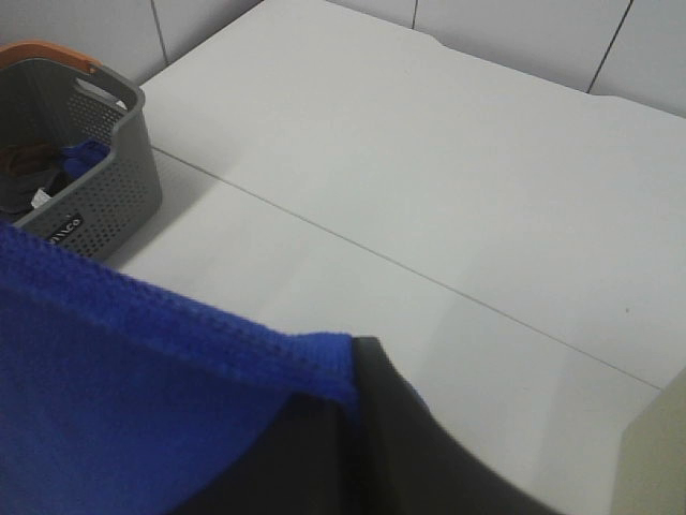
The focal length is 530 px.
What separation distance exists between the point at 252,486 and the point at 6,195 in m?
0.82

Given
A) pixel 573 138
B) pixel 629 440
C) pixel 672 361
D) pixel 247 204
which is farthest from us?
pixel 573 138

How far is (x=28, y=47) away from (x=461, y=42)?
0.79m

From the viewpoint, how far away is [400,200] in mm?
849

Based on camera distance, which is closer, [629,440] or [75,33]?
[629,440]

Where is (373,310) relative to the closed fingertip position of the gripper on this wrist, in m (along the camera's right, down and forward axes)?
(0.041, 0.065, 0.600)

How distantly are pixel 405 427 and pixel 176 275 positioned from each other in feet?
2.32

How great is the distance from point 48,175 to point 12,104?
0.368 ft

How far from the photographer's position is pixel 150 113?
3.138ft

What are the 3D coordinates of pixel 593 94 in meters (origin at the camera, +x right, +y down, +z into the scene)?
(0.490, -0.282, 1.060)

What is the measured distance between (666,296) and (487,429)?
0.34 m

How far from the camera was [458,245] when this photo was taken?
2.613ft

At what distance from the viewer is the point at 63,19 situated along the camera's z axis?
83.2 cm

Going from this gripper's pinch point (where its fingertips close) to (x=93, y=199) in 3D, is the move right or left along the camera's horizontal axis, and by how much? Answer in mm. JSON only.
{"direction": "left", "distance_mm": 310}

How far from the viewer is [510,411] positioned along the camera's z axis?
0.64m

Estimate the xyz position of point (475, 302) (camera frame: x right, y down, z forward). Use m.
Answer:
(0.181, 0.087, 0.737)

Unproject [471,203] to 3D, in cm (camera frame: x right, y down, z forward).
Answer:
(20.3, -5.6, 85.0)

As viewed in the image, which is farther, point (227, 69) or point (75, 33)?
point (227, 69)

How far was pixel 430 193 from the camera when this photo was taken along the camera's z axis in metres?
0.86

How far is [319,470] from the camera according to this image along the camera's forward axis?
7.0cm

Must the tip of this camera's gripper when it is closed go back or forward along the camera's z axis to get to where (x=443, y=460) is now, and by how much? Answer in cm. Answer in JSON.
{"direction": "back", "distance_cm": 4.9}

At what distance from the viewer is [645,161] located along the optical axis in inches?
36.39

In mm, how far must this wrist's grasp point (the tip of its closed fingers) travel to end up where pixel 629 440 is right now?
602

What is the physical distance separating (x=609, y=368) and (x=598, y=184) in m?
0.33

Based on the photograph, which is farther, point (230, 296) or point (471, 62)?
point (471, 62)

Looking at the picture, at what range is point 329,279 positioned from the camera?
2.460 ft

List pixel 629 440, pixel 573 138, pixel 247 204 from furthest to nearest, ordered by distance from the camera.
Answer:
pixel 573 138, pixel 247 204, pixel 629 440
